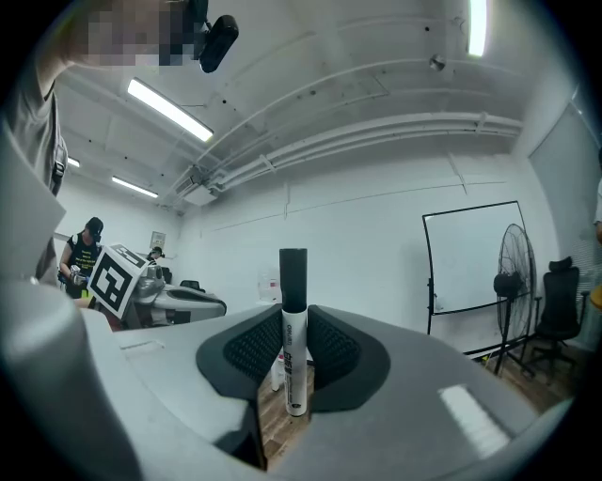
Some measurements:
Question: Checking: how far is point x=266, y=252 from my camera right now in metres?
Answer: approximately 2.09 metres

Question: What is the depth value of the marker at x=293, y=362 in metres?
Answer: approximately 0.09 metres

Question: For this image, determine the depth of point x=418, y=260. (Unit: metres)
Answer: approximately 1.22 metres

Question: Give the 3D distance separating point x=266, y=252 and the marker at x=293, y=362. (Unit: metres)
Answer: approximately 2.07 metres

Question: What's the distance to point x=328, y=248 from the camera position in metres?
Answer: approximately 1.69 metres

